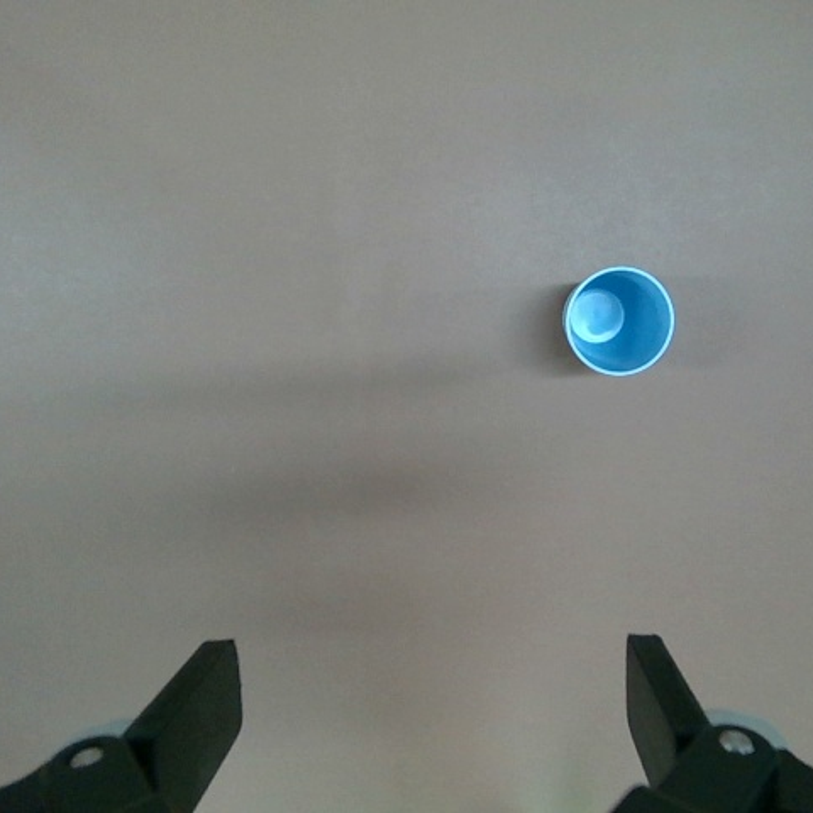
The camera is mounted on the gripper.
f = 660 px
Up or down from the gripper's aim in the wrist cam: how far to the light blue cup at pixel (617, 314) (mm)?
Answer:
Up: 94 mm
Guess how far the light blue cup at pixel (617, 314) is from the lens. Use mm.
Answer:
About 569 mm
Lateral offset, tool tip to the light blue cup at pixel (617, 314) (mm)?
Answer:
Right: 137 mm
